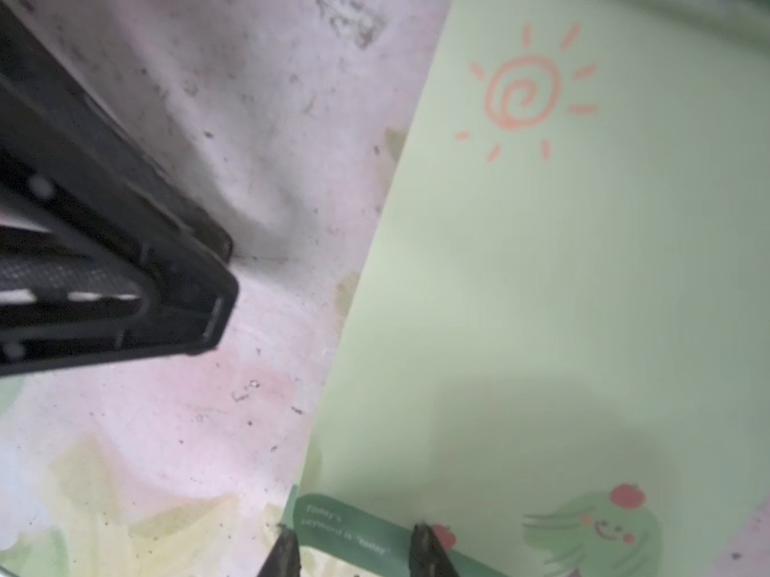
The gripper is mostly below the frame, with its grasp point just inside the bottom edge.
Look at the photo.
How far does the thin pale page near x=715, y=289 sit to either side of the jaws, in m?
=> Right by 0.064 m
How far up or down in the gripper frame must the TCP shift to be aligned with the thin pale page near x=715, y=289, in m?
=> Up by 0.064 m
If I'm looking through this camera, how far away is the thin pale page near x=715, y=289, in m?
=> 0.068 m
